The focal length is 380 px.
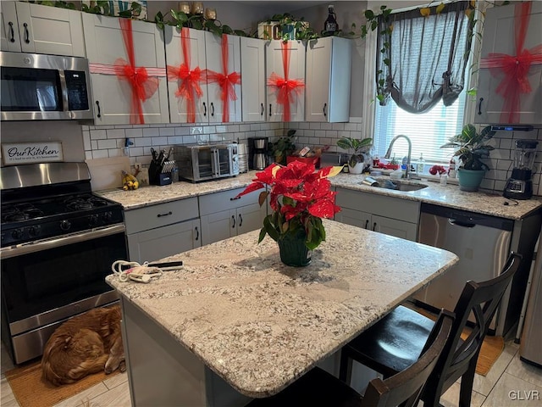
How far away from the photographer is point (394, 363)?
150 centimetres

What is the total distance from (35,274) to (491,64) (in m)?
3.34

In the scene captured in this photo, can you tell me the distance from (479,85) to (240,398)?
2.65 m

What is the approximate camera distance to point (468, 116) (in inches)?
125

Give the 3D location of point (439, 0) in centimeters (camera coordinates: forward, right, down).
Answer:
(317, 140, -169)

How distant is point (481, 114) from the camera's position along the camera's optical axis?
2764mm

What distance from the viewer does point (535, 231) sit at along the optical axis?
9.03 ft

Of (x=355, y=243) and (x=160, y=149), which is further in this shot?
(x=160, y=149)

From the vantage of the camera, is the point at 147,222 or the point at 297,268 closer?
the point at 297,268

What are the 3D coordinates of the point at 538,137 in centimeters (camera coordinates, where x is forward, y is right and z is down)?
(281, 198, -49)

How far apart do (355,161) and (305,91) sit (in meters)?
0.86

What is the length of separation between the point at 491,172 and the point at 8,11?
3.62 m

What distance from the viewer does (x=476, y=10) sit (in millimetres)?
2994

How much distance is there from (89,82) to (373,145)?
103 inches

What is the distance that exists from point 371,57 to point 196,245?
2.46 m

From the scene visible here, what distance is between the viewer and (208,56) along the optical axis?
3355 mm

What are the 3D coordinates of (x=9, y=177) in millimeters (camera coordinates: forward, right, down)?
(2697, -1856, -183)

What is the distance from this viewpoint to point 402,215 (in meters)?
3.02

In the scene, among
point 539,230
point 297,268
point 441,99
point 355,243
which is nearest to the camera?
point 297,268

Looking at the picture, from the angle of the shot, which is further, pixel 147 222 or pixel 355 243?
pixel 147 222

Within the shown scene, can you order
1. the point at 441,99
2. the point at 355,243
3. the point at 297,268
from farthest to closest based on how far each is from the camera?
1. the point at 441,99
2. the point at 355,243
3. the point at 297,268

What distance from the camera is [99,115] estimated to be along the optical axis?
9.25ft

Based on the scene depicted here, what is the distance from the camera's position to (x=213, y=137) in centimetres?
394
